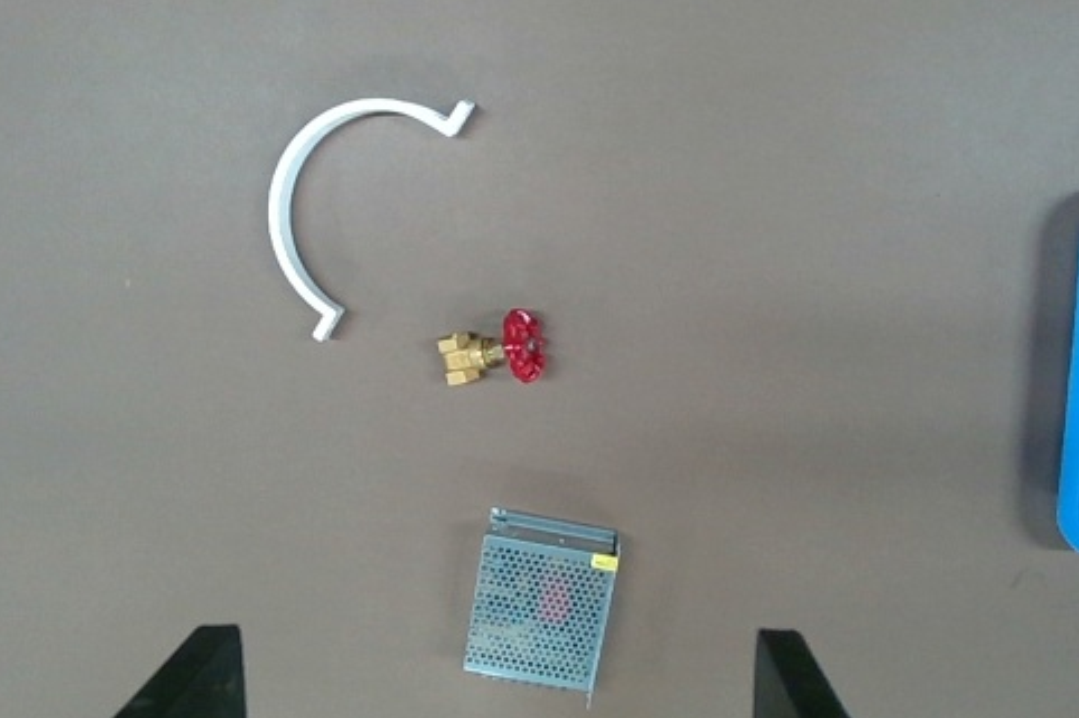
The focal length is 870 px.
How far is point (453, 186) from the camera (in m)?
0.622
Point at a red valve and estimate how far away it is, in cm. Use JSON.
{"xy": [524, 341], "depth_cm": 59.4}
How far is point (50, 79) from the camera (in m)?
0.621
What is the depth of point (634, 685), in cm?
68.2
